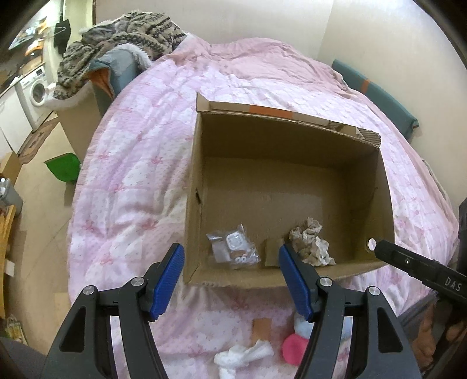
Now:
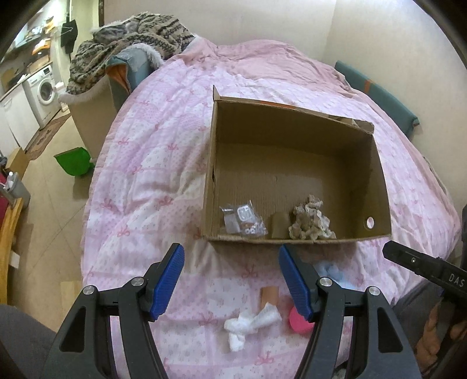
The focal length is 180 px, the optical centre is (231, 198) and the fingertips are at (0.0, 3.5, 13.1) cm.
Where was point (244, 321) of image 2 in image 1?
[234, 356]
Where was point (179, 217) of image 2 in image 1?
[163, 245]
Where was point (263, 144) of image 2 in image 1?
[256, 158]
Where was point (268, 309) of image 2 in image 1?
[260, 345]
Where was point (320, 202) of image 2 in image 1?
[319, 226]
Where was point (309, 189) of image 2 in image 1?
[307, 209]
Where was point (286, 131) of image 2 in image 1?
[281, 144]
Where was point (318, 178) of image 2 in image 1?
[317, 196]
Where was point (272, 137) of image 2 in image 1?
[265, 151]
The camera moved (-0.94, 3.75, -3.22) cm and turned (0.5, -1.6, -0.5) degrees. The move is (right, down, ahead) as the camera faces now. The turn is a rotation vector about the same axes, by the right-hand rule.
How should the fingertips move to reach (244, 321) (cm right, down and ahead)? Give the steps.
Match in image 1: (234, 356)
Lens distortion: too large to triangulate
Estimated depth ≈ 18.3 cm
Right of the camera ≈ 1.5 cm
Down from the camera ≈ 15.1 cm
Offset = (right, down, depth) − fingertips = (1.5, 15.1, 18.3) − (0.0, 3.5, 13.1) = (1.5, 11.6, 5.2) cm
Between the fingers? no
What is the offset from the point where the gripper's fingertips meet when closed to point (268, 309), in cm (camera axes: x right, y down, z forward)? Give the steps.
Match in image 1: (260, 345)
Lens distortion: too large to triangulate
Estimated depth ≈ 18.5 cm
Right of the camera ≈ 4.6 cm
Down from the camera ≈ 13.6 cm
Offset = (right, down, depth) − fingertips = (4.6, 13.6, 18.5) − (0.0, 3.5, 13.1) = (4.6, 10.1, 5.4) cm
Between the fingers? no
